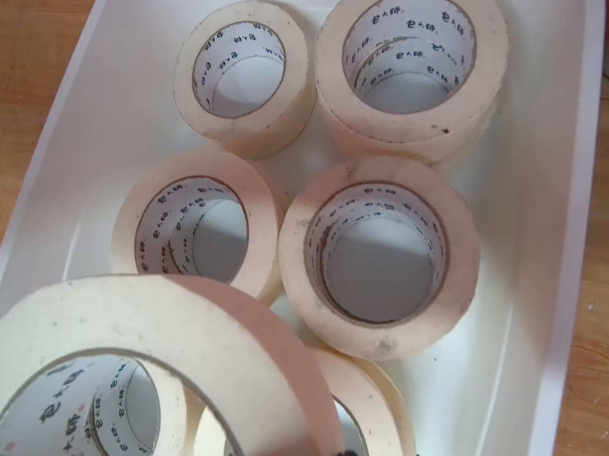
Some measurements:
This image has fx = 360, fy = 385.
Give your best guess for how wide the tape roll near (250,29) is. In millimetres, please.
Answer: about 122 mm
